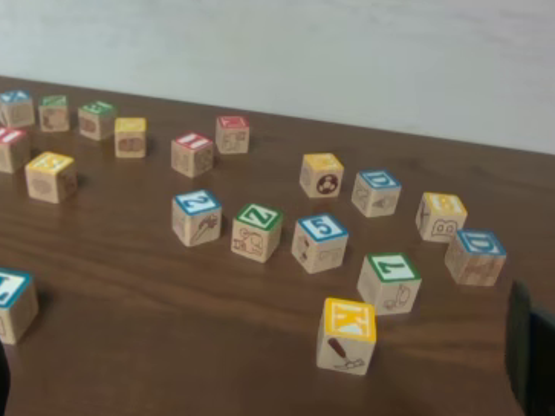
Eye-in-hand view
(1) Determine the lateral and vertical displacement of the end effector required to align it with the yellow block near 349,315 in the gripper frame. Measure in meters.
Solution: To center the yellow block near 349,315 on the tool axis, the gripper moves 0.062 m to the right and 0.126 m down.
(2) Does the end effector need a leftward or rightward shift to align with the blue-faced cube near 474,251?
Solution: Right for the blue-faced cube near 474,251.
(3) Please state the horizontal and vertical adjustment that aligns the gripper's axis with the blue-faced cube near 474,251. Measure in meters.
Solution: It's 0.168 m to the right and 0.126 m down in the gripper's frame.
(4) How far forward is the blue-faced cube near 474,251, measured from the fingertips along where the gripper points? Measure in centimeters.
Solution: 24.0 cm from the fingertips.
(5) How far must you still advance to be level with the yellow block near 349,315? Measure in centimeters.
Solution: The yellow block near 349,315: 16.7 cm.
